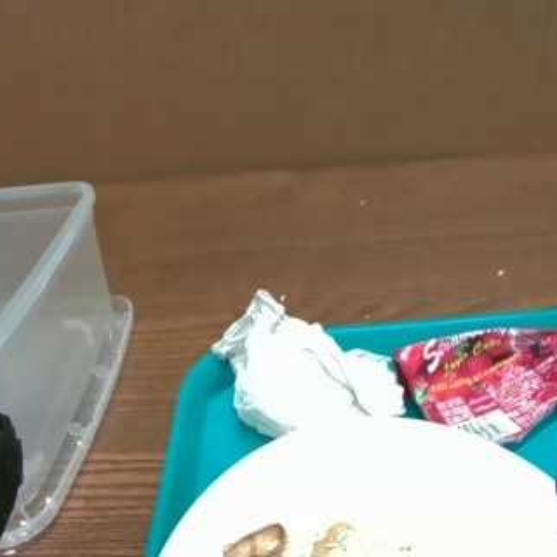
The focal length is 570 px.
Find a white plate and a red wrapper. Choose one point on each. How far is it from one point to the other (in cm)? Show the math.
White plate: pixel (401, 477), depth ~ 25.6 cm
Red wrapper: pixel (489, 380), depth ~ 30.3 cm
Offset across the image ~ 6.6 cm
Depth offset = 30.3 - 25.6 = 4.7 cm
Straight-line distance = sqrt(offset across the image**2 + depth offset**2) = sqrt(6.6**2 + 4.7**2) = 8.1 cm
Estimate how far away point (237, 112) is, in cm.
59.7
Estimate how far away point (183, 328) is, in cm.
39.9
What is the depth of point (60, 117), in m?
0.61
